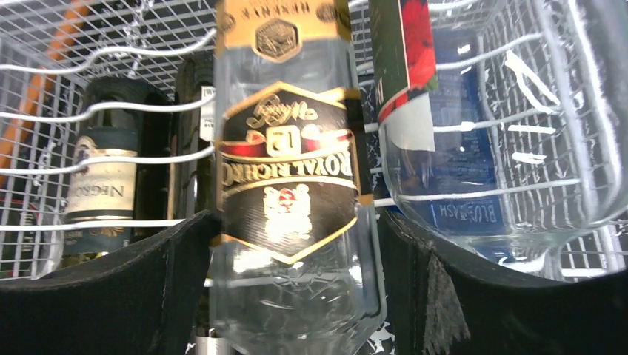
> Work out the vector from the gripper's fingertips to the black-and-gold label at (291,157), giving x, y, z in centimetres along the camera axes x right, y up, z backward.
(-0.1, 2.7, 2.6)
